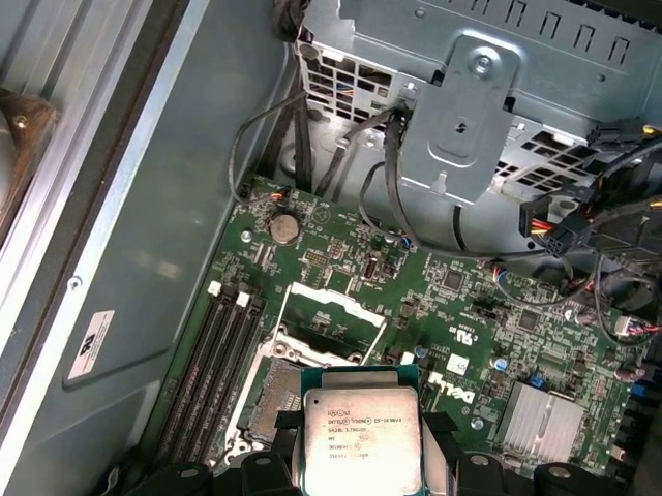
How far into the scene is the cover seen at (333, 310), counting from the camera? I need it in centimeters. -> 28.5 centimeters.
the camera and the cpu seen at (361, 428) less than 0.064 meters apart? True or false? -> False.
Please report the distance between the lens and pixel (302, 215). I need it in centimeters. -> 29.0 centimeters.
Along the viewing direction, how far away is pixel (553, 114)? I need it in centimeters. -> 21.1 centimeters.
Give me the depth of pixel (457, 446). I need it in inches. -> 4.7 inches.
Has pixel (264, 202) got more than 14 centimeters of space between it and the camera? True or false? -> True.
